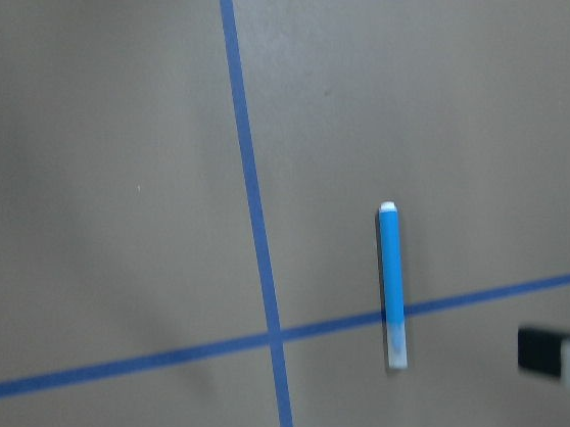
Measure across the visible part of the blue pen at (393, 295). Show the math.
Actual span ≈ 14.1 cm
Edge pixels: (387, 201), (398, 367)
Span in pixels = sqrt((398 - 387)^2 + (367 - 201)^2) = 166 px
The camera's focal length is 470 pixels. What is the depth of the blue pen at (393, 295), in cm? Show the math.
Distance from the camera = focal length * actual span / span in pixels = 470 * 14.1 / 166 = 39.9 cm
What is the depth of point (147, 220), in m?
0.340
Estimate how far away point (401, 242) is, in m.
0.415
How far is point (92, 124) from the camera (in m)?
0.331
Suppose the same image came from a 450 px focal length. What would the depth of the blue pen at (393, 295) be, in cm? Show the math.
Distance from the camera = focal length * actual span / span in pixels = 450 * 14.1 / 166 = 38.2 cm
